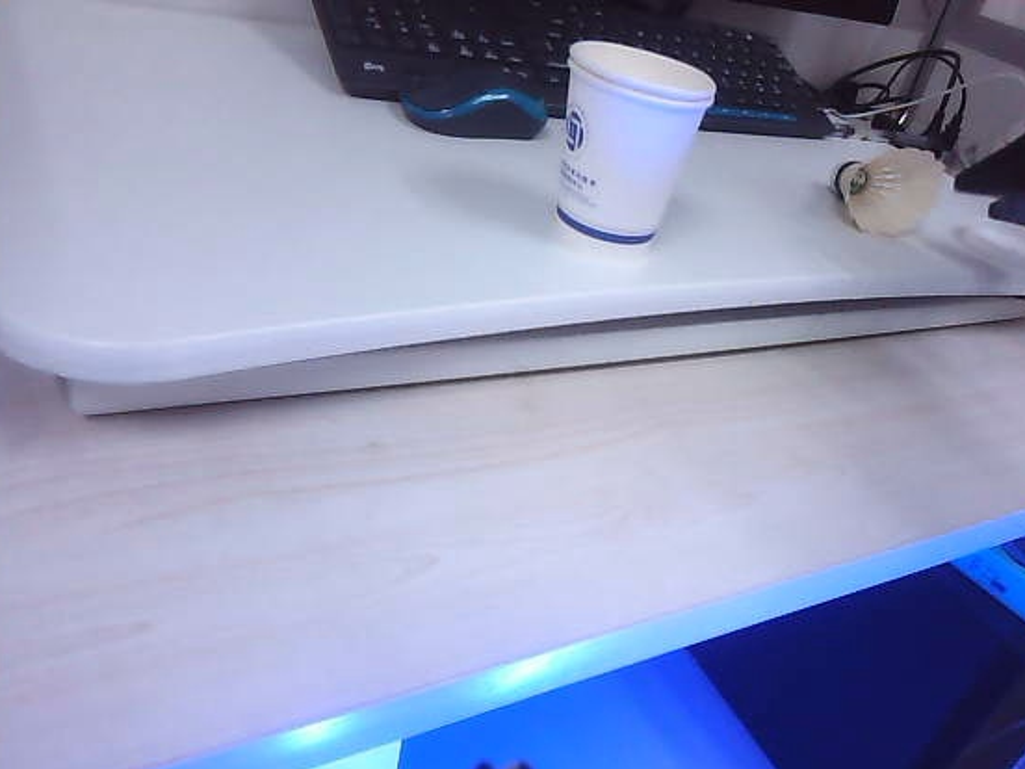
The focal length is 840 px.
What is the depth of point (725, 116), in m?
0.70
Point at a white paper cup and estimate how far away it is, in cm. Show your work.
Position in the image: (637, 103)
Endpoints: (604, 238), (647, 51)
Apparent size = √((647 − 604)² + (238 − 51)²) = 192 px
Actual size ≈ 9.5 cm
Depth = focal length × actual size / apparent size = 840 × 9.5 / 192 = 41.6 cm
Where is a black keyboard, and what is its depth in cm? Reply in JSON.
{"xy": [390, 47], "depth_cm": 56.8}
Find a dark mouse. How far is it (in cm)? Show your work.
Position in the image: (472, 103)
Endpoints: (402, 105), (543, 105)
Apparent size = 543 − 402 = 141 px
Actual size ≈ 9.6 cm
Depth = focal length × actual size / apparent size = 840 × 9.6 / 141 = 57.2 cm
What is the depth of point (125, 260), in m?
0.33
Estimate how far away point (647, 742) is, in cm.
113.7
